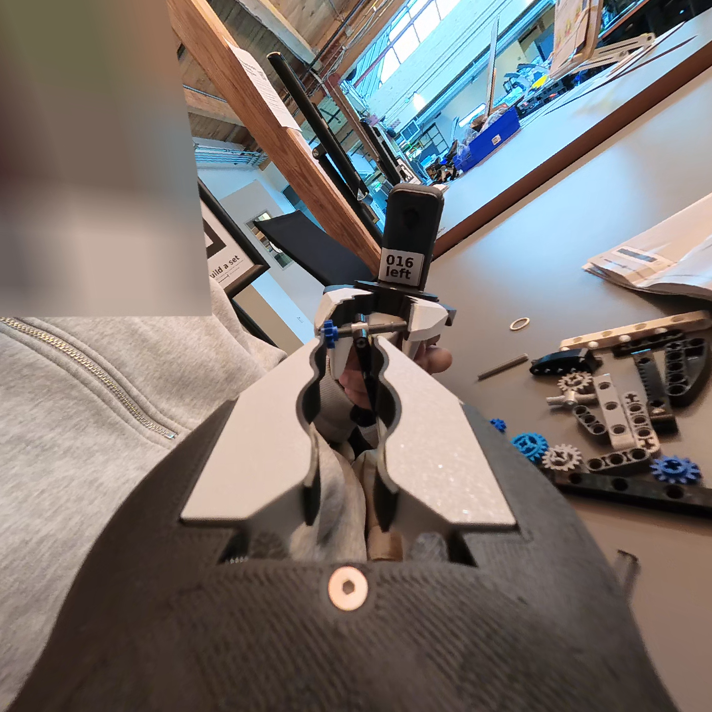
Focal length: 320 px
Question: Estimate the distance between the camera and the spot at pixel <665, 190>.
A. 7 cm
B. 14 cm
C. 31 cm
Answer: C

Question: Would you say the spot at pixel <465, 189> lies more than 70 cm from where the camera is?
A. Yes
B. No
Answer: A

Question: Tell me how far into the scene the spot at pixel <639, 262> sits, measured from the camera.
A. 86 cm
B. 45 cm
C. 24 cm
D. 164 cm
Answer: C

